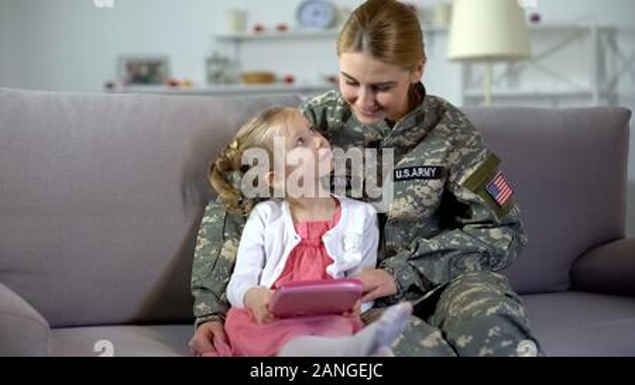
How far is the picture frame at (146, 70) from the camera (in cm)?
469.9
